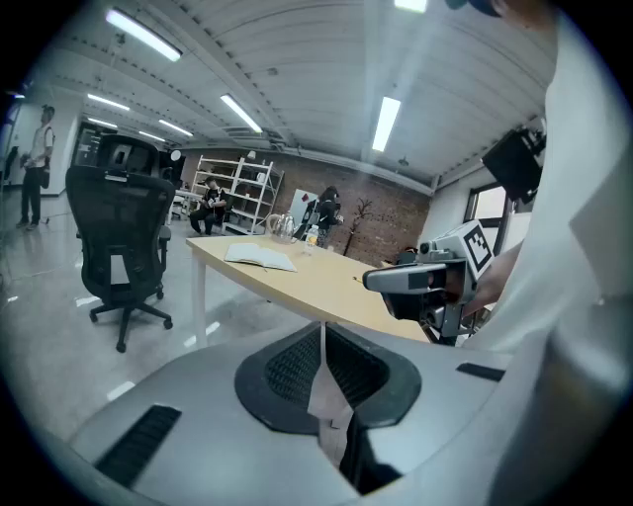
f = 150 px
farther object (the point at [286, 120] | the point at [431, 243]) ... the point at [286, 120]
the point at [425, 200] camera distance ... 3.14 m
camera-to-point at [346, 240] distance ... 3.69 m
